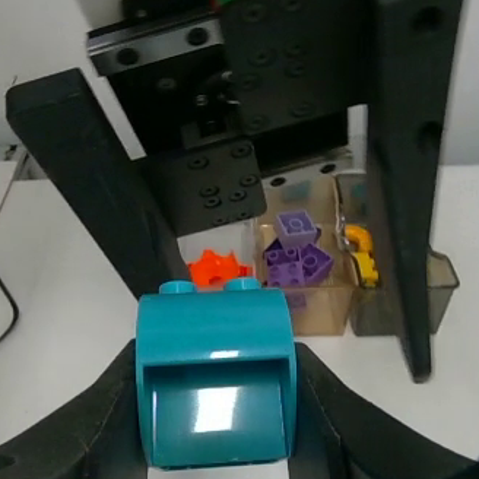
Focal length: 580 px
in this photo, which way does the small yellow plastic brick near (x=361, y=263) have to slide to end up at the hollow teal block near (x=215, y=351): right or left?
Answer:
left
Is the width of the hollow teal block near (x=215, y=351) larger than 20 millimetres? Return a boolean.
Answer:
true
Tell me whether the hollow teal block near (x=215, y=351) needs to go down or up in the image to reach the small yellow plastic brick near (x=361, y=263).
Answer:
up
If the robot picked up the hollow teal block near (x=215, y=351) and set it down at the small yellow plastic brick near (x=361, y=263), would the object move farther from the camera or closer to the camera?
Answer:
farther
